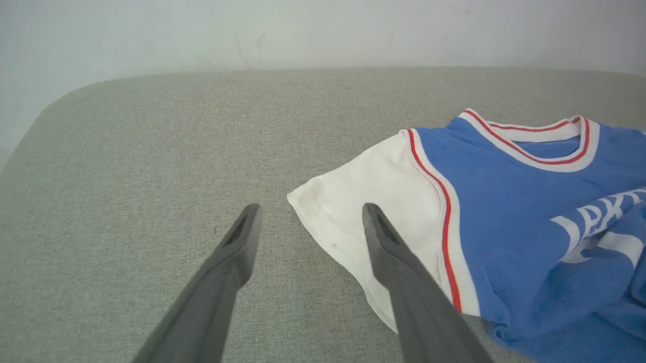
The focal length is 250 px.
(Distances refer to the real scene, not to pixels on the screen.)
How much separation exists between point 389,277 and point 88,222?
25.3cm

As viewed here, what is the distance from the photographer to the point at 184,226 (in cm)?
20.3

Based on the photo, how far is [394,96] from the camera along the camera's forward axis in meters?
0.319

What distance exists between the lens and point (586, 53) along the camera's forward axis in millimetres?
510

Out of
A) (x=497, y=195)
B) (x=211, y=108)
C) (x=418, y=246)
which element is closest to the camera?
(x=418, y=246)

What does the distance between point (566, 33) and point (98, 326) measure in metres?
0.818

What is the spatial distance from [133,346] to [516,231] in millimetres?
285

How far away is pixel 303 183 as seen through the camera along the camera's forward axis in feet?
0.741

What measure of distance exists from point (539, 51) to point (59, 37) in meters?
0.889

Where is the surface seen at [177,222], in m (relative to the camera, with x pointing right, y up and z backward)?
(-0.117, -0.037, -0.204)

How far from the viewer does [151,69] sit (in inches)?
17.34

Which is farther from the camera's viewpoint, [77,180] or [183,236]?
[77,180]

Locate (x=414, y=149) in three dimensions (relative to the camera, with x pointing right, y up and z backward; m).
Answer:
(0.091, 0.027, -0.241)

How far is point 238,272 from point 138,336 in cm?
14.9

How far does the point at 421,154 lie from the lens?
23.8cm

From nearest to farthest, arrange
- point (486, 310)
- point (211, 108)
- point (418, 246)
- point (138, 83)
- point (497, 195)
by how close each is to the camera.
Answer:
point (486, 310), point (418, 246), point (497, 195), point (211, 108), point (138, 83)

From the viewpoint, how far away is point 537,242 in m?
0.175

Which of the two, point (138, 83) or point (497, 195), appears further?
point (138, 83)

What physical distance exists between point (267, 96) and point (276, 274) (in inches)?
8.69

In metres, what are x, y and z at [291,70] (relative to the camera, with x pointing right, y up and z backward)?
(-0.042, 0.159, -0.369)

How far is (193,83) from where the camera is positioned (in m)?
0.335

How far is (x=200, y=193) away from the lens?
221 mm
